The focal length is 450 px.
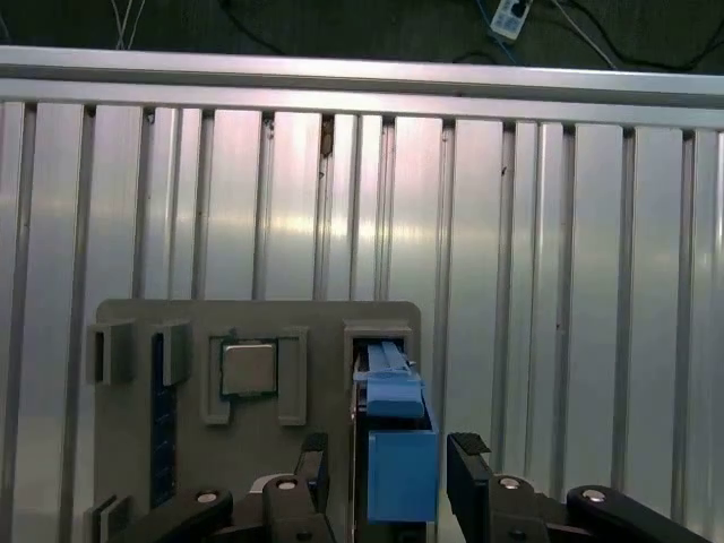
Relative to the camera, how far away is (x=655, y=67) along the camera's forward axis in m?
1.152

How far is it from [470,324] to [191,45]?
3.911ft

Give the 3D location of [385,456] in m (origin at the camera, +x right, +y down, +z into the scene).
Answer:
(0.007, 0.052, 0.131)

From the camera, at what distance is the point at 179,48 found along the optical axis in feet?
3.810

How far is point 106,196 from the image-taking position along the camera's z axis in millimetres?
296

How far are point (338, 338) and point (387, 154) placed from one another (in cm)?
12.6

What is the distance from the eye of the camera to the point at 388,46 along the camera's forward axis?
3.771 feet

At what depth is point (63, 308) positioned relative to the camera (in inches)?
11.56

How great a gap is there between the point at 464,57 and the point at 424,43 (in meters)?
0.108

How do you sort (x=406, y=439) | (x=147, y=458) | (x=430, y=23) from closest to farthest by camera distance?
(x=406, y=439), (x=147, y=458), (x=430, y=23)

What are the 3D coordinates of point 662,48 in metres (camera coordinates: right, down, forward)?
(0.787, -0.600, 1.154)

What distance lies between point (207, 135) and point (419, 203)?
0.149m

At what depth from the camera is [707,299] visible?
291mm

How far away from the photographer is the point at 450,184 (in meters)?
0.298

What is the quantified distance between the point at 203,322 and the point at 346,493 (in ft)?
0.461

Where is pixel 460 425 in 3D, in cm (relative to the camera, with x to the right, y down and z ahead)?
(6.5, 9.6, 28.9)

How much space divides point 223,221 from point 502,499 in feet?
0.801

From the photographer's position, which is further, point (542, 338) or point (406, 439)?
point (542, 338)

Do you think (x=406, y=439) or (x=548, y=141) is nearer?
(x=406, y=439)

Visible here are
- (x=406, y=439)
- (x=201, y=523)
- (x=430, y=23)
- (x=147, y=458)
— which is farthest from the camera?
(x=430, y=23)

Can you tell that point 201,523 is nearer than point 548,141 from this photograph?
Yes

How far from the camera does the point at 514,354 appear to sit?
0.292m

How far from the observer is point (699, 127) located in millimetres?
294
